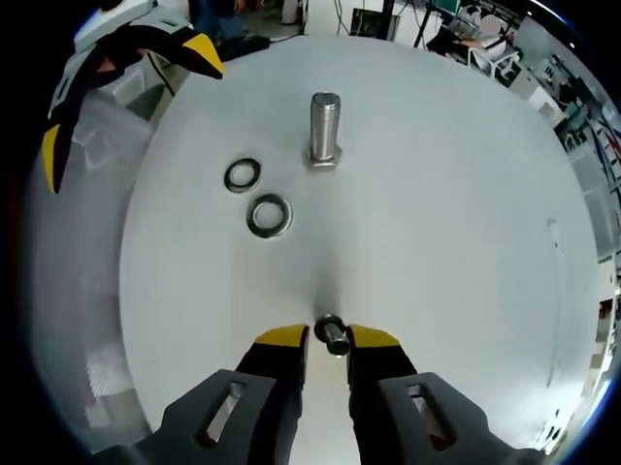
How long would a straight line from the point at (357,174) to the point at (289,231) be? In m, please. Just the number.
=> 0.074
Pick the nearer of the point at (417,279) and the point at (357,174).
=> point at (417,279)
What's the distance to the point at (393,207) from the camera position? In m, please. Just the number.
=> 0.159
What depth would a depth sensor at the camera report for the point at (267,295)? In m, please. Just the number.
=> 0.138
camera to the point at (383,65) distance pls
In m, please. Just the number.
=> 0.232
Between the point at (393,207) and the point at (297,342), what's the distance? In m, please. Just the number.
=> 0.126
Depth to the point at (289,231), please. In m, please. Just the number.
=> 0.152
